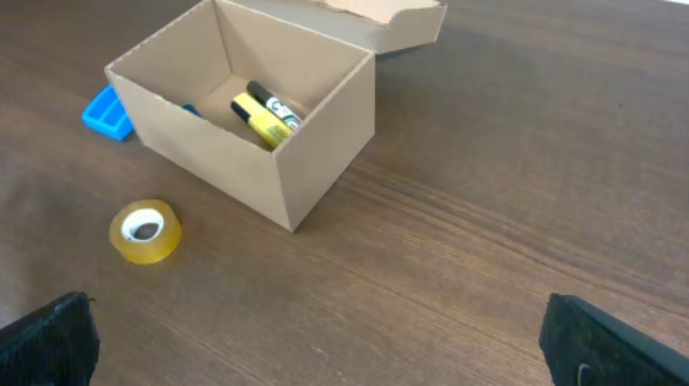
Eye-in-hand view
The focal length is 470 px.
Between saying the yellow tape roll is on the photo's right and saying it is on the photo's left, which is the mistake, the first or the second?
The first
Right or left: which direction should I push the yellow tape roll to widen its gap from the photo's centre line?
Left
